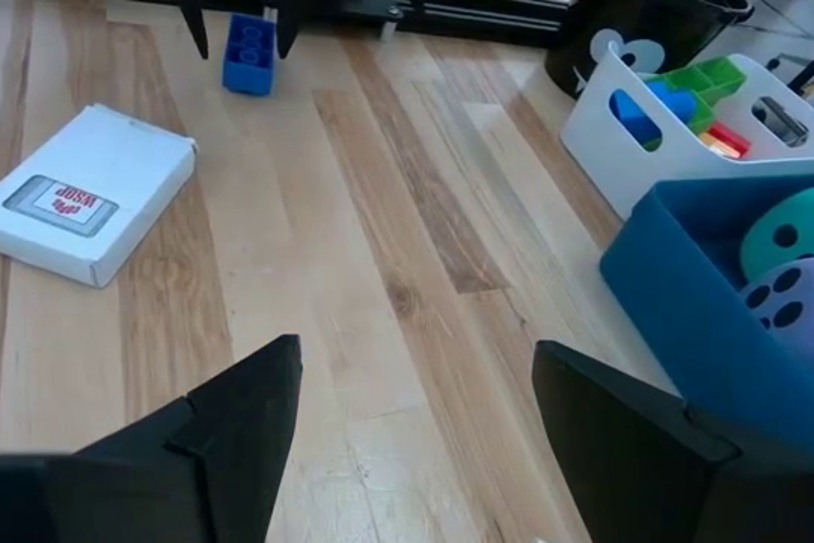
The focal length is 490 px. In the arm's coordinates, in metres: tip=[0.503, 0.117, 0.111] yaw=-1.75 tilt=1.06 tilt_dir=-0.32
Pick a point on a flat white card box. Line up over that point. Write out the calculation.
Flat white card box: at (83, 193)
Going straight down, the gripper lands at: (323, 501)
Offset right in the image ≈ -0.129 m
Offset up in the image ≈ 0.123 m
Image right, in the arm's axes = (cos(yaw), sin(yaw)) = (cos(-1.75), sin(-1.75)) = (-0.178, -0.984)
Image up, in the arm's axes = (-sin(yaw), cos(yaw)) = (0.984, -0.178)
Move = offset right × image right + offset up × image up = -0.129 × (-0.178, -0.984) + 0.123 × (0.984, -0.178) = (0.144, 0.105) m
Goal = tip + move = (0.503, 0.117) + (0.144, 0.105) = (0.647, 0.222) m
Distance to move = √(0.144² + 0.105²) = 0.178 m
Lined up to begin with (within 0.02 m)? 0.178 ≥ 0.02, so no
